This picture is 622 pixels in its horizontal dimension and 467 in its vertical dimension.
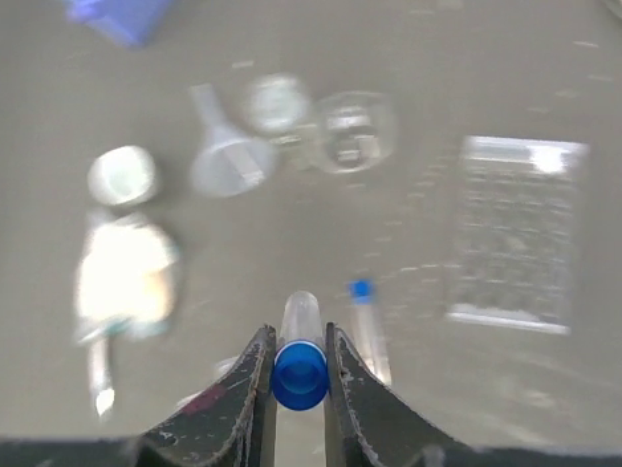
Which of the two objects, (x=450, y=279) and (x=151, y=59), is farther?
(x=151, y=59)

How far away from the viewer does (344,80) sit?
0.442 m

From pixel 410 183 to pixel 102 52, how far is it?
0.314m

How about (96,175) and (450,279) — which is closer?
(450,279)

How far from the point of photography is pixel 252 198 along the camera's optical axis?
441mm

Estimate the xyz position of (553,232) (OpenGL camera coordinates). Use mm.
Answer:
(182, 0, -386)

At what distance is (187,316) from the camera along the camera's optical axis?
43.6 cm

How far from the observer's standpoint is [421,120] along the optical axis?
16.61 inches

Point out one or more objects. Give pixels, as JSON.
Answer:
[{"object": "clear tube rack", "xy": [519, 250]}, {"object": "clear blue-capped tube", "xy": [300, 342]}]

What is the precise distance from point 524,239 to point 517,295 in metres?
0.042

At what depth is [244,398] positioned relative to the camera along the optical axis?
3.60 inches

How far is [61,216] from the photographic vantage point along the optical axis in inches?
18.79

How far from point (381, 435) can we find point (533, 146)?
37.5 cm

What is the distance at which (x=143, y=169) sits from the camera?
1.400ft

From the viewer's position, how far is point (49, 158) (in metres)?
0.491

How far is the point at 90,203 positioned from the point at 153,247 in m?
0.091

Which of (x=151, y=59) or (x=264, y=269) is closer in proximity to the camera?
(x=264, y=269)

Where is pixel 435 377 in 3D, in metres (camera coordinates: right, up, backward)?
(0.094, -0.109, -0.386)
